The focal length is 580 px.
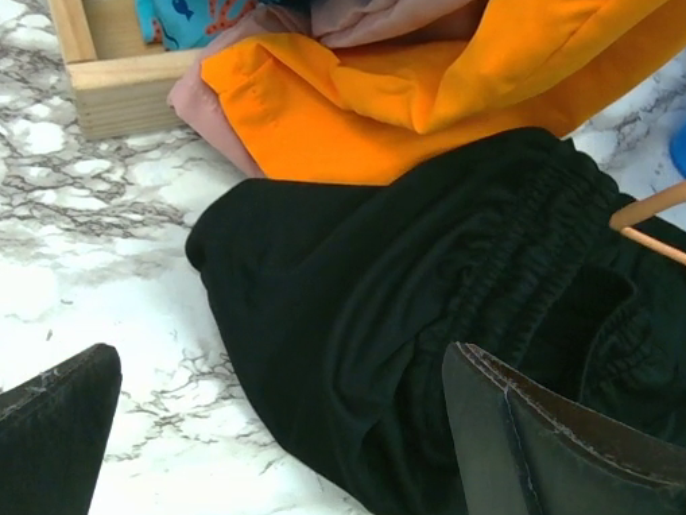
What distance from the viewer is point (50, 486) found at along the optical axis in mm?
103

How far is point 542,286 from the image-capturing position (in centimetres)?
28.9

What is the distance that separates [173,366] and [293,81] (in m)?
0.17

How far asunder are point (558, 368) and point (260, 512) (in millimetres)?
175

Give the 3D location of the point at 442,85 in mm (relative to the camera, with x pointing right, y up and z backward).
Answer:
(36, 63, -219)

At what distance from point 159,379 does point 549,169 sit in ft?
0.75

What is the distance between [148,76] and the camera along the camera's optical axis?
1.005 feet

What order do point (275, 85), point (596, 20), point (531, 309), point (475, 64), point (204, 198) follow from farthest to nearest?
point (204, 198), point (275, 85), point (531, 309), point (475, 64), point (596, 20)

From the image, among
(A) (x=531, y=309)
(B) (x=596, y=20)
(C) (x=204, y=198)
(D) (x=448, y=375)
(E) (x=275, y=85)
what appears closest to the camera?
(D) (x=448, y=375)

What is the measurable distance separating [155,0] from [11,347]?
0.21 metres

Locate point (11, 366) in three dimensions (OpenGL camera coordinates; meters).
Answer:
(-0.170, -0.056, -0.287)

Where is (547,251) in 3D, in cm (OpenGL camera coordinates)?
(10.1, 0.3, -29.5)

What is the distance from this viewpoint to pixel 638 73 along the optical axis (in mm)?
240

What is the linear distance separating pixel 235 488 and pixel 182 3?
0.881ft

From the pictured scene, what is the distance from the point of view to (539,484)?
9.1 centimetres

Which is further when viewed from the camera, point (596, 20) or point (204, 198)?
point (204, 198)

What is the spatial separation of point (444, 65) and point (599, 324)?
0.16 meters

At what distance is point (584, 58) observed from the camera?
0.19 m

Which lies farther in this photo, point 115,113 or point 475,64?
point 115,113

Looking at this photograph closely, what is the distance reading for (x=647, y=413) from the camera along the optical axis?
0.34m

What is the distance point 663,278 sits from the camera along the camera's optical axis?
1.341 feet

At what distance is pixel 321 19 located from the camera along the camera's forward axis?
0.949ft

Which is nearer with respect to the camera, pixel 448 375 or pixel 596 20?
pixel 448 375
